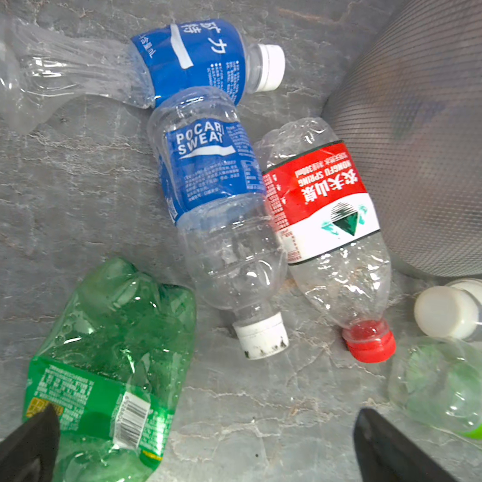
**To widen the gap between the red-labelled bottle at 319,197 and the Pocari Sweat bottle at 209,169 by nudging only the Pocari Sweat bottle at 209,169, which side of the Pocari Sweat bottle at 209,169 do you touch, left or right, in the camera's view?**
right

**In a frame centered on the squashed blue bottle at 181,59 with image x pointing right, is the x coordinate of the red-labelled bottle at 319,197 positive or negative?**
positive

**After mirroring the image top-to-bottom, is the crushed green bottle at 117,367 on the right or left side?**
left

